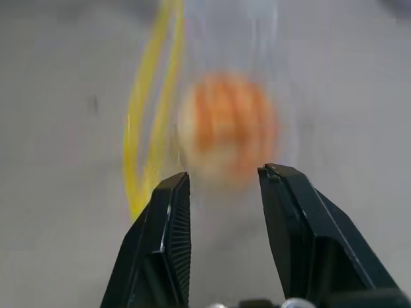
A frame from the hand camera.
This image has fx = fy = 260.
Q1. How far back from the lens is pixel 164,148? Reply in plain English.
A1. Pixel 164,148 sits about 8.9 inches away.

Q2. Which of these is closer to the viewer: pixel 174,287 or pixel 119,170? Reply in plain English.
A2. Pretty sure it's pixel 174,287.

Q3. Please tell me the depth of pixel 141,231 as seen from the camera. Reply in plain English.
A3. Roughly 2.6 inches from the viewpoint.

Q4. From the camera, how far is pixel 180,185? Reply in plain English.
A4. Around 3.3 inches.

Q5. So how far away from us is pixel 156,225 in this picture? Reply in plain English.
A5. Its depth is about 2.6 inches.

